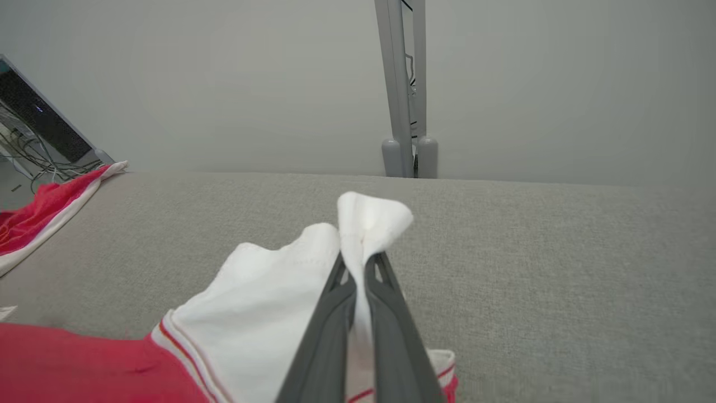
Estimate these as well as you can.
**Question:** What depth would a depth sensor at the camera report for pixel column 448, row 337? Measure in cm.
**Answer:** about 17.7cm

**Question:** Give me the range from the camera to pixel column 640, row 113. Measure in cm.
**Answer:** about 38.2cm

**Question:** For this image, is pixel column 360, row 81 less than 70cm away from the camera?
**Answer:** yep

**Question:** How far off is pixel column 477, row 200 from whoever took this picture? Measure in cm.
**Answer:** about 26.3cm

**Question:** what is distance of pixel column 271, row 187 to the camera
Measure in cm.
**Answer:** about 33.9cm

